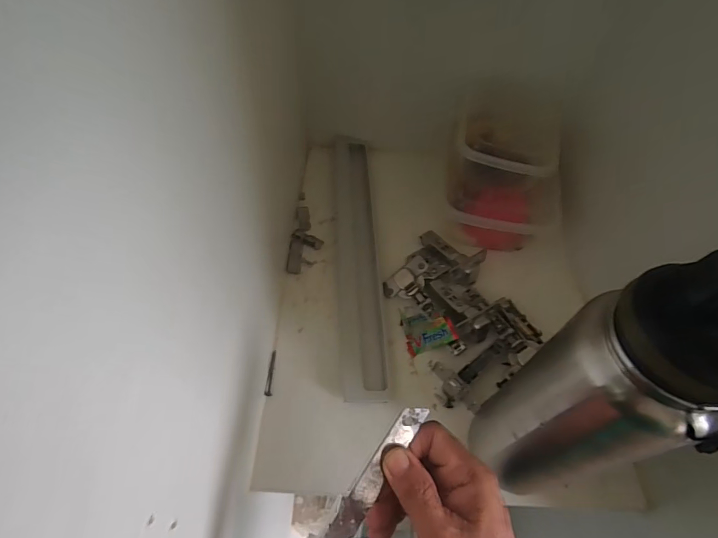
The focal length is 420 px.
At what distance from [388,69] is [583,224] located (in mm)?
328

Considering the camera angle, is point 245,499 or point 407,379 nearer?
point 245,499

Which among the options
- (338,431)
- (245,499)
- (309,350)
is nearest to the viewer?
(245,499)

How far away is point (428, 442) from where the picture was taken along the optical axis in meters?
0.27

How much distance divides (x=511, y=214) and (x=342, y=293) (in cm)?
23.3

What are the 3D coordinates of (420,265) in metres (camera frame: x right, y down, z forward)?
(0.071, -0.004, 0.483)

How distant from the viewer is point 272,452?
0.39 m

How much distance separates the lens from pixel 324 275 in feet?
1.67

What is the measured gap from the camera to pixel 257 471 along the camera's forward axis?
38.1 centimetres

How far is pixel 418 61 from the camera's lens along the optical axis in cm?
56.4

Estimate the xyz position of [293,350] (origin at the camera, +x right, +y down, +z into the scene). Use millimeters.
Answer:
(-71, 89, 451)

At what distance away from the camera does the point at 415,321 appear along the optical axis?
1.513ft

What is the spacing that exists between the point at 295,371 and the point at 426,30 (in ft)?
1.50

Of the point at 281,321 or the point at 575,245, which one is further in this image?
the point at 575,245

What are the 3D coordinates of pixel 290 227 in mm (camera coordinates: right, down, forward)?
(-90, -55, 543)

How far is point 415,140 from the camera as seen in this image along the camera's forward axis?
0.62 metres

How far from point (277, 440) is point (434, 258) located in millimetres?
276

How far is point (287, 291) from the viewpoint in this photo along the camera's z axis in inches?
19.32

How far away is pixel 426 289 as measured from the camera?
19.06 inches

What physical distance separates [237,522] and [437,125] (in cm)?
54.0

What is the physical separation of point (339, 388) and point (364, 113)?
15.38 inches

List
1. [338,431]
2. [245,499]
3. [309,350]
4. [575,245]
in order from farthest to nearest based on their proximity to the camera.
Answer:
1. [575,245]
2. [309,350]
3. [338,431]
4. [245,499]

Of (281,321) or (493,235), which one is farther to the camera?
(493,235)
